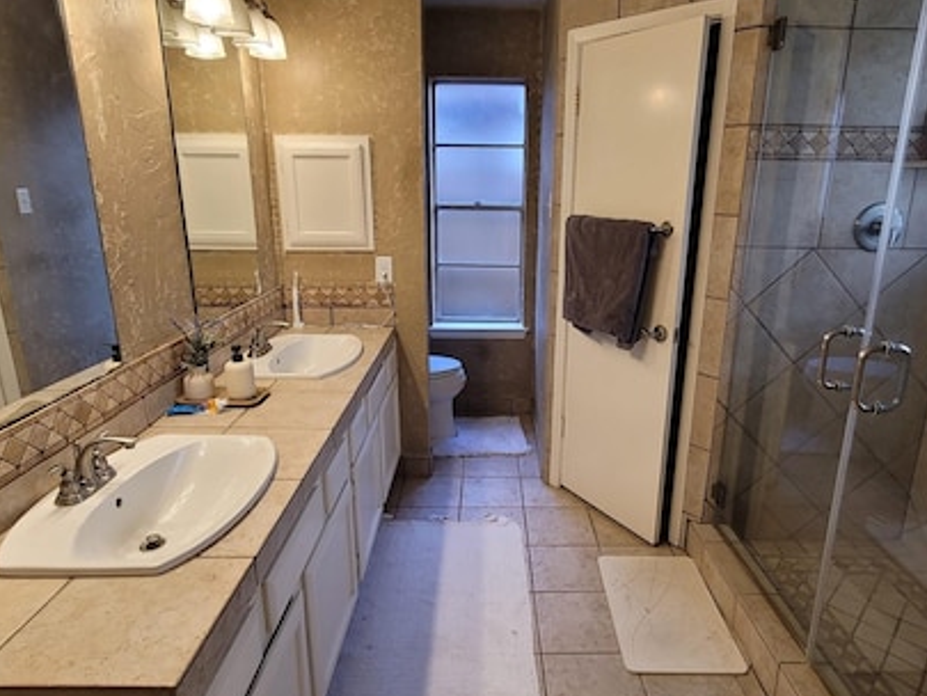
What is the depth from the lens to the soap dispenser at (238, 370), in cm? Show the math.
Opposite edges: (233, 346), (241, 400)
Real span parallel to the image plane ≈ 17.1 cm
Span in pixels = √((241 - 233)² + (400 - 346)²) = 55 px
Focal length ≈ 570 px
Depth = focal length · real span / span in pixels = 570 · 17.1 / 55 = 177.2 cm
